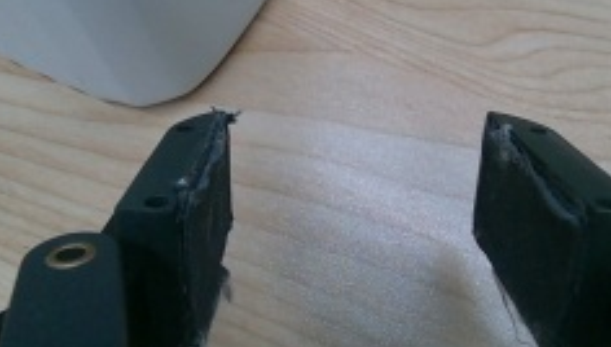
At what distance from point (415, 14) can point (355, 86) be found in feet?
0.10

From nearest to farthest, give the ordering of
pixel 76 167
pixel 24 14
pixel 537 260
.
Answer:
pixel 537 260
pixel 24 14
pixel 76 167

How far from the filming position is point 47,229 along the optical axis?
0.435 feet

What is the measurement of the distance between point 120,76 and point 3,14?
0.095 feet

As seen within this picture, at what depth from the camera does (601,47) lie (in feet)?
0.47

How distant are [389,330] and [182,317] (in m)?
0.05

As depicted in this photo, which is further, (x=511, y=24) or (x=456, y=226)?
(x=511, y=24)

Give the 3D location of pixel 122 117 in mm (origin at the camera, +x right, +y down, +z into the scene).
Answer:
(-47, -15, 145)

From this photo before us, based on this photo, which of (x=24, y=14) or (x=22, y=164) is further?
(x=22, y=164)

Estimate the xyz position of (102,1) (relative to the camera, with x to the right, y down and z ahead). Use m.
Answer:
(-0.040, -0.034, 0.108)

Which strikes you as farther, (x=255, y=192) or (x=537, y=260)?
(x=255, y=192)

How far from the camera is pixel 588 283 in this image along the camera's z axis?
2.87 inches

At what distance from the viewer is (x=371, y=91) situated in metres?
0.14

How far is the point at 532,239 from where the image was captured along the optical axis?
83 millimetres

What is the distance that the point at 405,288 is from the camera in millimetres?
120

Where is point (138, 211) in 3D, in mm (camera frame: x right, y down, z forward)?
(-21, 5, 72)

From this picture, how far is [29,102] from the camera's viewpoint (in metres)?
0.15

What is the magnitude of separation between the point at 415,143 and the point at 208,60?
0.06 m

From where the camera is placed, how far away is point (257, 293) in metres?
0.12

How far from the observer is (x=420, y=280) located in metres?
0.12

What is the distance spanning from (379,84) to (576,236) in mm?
80

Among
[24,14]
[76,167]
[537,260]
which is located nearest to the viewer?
[537,260]

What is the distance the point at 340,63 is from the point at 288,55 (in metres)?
0.01
